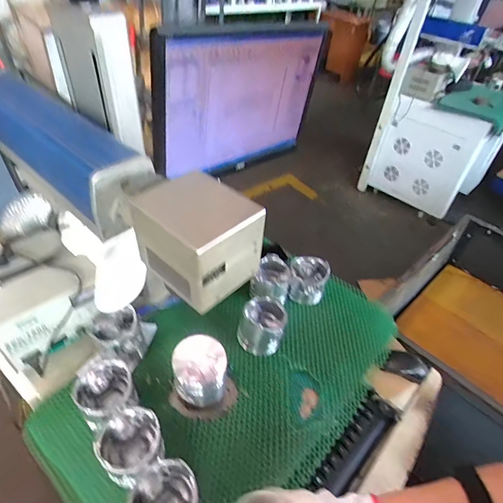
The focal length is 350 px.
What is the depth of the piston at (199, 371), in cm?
62.3
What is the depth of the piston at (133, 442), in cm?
54.7
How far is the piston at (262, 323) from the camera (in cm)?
73.9
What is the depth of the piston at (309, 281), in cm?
85.7
